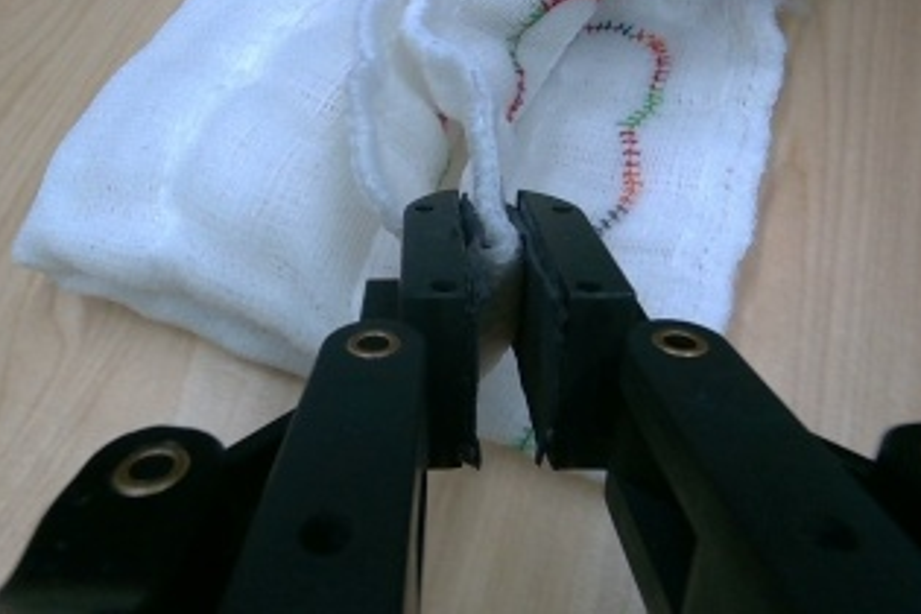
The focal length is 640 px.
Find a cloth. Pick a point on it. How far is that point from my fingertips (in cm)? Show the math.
Where the fingertips would meet: pixel (472, 236), depth ≈ 10.8 cm
Cloth: pixel (404, 48), depth ≈ 10.1 cm
Ahead = object depth - fingertip depth = 10.1 - 10.8 = -0.7 cm
Right of the fingertips ≈ -1.1 cm
Down from the fingertips ≈ -3.0 cm
Straight-line distance = √(ahead² + right² + down²) = √((-0.7)² + (-1.1)² + (-3.0)²) = 3.3 cm
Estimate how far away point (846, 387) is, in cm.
13.2
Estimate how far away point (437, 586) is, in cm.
12.1
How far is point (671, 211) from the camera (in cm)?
15.1
